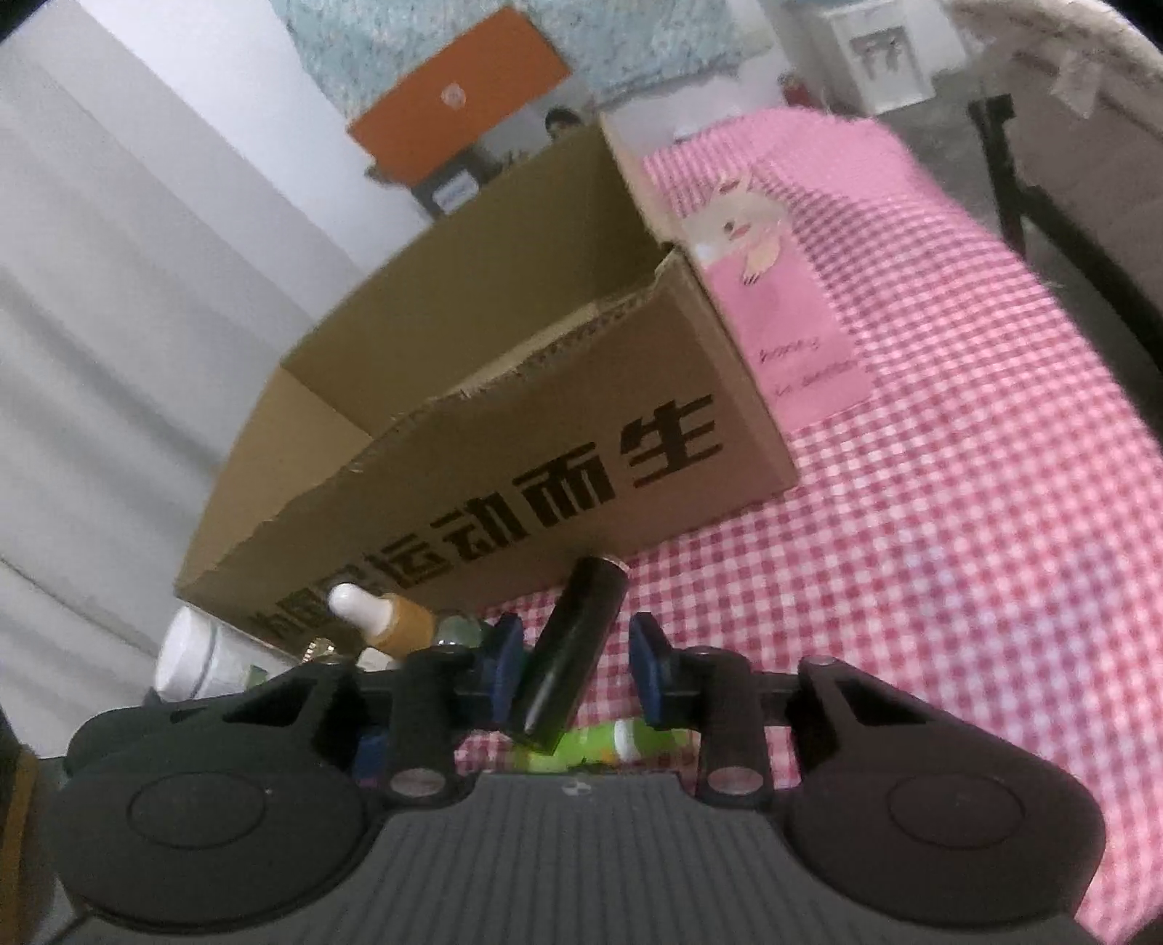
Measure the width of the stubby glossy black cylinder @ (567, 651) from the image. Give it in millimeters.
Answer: ~22 mm
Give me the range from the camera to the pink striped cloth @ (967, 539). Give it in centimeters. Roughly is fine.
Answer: ~14 cm
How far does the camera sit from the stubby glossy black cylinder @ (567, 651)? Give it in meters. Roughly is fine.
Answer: ~0.18 m
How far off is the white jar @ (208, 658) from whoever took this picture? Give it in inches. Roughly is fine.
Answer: ~9 in
